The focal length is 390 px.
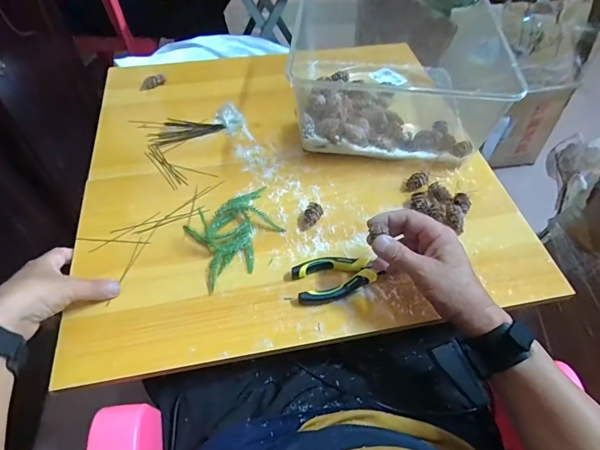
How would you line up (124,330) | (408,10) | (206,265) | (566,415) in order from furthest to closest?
1. (408,10)
2. (206,265)
3. (124,330)
4. (566,415)

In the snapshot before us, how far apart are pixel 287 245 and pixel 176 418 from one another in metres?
0.235

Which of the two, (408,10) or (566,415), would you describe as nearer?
(566,415)

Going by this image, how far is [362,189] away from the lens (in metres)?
0.569

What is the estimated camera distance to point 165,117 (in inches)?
25.79

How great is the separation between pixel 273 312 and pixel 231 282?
0.065m

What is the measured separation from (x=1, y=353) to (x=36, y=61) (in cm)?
71.3

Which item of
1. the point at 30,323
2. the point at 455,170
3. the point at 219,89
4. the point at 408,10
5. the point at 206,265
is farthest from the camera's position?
the point at 408,10

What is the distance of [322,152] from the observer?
2.005 ft

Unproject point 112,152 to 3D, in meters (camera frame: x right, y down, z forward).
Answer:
(-0.284, -0.109, 0.597)

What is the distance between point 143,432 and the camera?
39.2 cm

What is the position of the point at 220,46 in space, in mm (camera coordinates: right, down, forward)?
(-217, -486, 1071)

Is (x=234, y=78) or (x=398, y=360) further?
(x=234, y=78)

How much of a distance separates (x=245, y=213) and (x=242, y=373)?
0.659 ft

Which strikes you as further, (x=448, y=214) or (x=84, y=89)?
(x=84, y=89)

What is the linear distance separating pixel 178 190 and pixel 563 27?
1.082 m

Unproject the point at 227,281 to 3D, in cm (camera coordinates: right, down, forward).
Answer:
(-8.7, 6.9, 47.5)

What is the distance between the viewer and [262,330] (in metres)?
0.441

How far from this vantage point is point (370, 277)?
470 millimetres

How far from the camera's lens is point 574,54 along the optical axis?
1.074 meters

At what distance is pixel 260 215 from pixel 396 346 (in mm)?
250

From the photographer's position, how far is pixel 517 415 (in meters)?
0.362

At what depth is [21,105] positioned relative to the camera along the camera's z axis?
0.756 meters
